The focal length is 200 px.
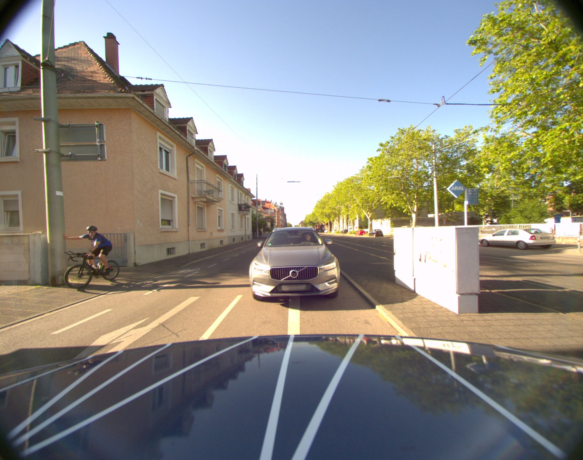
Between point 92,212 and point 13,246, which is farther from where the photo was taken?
point 92,212

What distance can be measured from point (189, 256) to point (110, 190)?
5658 mm

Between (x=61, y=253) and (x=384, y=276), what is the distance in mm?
9725

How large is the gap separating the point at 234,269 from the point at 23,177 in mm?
10360

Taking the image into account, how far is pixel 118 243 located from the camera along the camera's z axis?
30.4 feet

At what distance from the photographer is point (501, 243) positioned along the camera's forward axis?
49.7ft

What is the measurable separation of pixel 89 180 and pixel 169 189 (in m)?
3.36

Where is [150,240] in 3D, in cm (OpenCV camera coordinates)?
(-716, 43, 1032)

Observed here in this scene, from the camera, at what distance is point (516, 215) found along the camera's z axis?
22.6 meters

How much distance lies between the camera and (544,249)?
13.7 metres

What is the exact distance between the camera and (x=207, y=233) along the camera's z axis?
16966 millimetres

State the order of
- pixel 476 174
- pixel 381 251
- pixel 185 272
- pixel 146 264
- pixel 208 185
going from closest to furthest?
pixel 185 272
pixel 146 264
pixel 381 251
pixel 208 185
pixel 476 174

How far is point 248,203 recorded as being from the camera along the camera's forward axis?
33.0 metres

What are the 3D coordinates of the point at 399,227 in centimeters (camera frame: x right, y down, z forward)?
(2274, -105, 4358)

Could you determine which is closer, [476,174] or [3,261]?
[3,261]

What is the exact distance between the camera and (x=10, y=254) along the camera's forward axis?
19.0ft

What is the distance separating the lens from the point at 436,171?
24485 mm

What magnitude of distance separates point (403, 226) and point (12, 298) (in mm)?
43497

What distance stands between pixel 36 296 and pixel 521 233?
78.4 feet

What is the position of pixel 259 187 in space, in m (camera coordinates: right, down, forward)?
(-6.21, -8.22, 37.96)

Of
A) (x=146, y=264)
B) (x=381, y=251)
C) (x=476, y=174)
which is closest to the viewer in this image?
(x=146, y=264)

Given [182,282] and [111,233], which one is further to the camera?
[111,233]

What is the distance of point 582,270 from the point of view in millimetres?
6694
